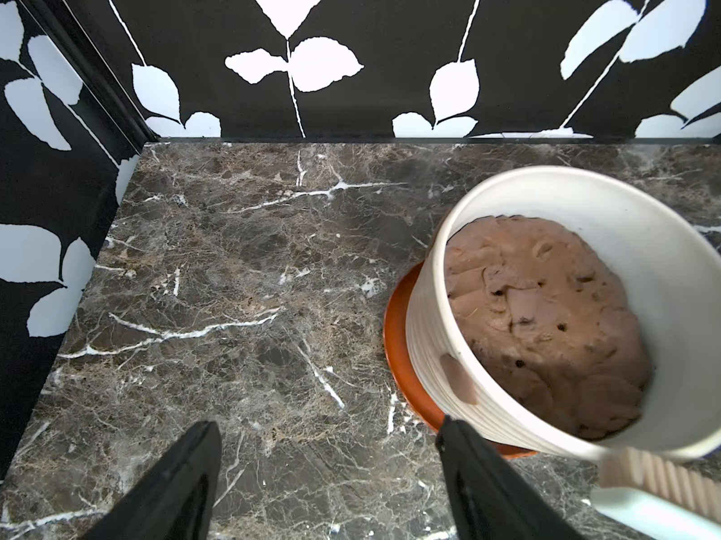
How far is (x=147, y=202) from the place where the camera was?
451 millimetres

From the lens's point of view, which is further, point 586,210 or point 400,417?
point 400,417

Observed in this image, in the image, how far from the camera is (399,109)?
1.641 feet

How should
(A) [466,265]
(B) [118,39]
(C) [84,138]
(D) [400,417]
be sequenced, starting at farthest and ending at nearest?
(C) [84,138], (B) [118,39], (D) [400,417], (A) [466,265]

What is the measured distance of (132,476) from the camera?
1.004 ft

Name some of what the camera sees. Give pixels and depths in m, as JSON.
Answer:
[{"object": "ceramic pot", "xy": [430, 299], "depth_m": 0.225}]

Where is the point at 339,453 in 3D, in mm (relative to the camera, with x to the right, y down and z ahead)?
(-24, 184, 328)

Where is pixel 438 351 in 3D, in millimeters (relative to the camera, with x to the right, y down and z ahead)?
(54, 54, 227)

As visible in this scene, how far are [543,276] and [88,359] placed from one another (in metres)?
0.519

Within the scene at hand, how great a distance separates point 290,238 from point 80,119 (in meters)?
0.356

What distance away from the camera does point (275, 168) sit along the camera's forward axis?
485 mm

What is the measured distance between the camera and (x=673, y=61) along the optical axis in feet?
1.473

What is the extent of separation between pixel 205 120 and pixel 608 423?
631mm

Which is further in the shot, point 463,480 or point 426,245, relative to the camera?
point 426,245

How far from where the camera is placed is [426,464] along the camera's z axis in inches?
12.93

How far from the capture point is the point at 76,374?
343 millimetres

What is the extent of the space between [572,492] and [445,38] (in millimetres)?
510

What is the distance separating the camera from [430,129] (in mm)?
537
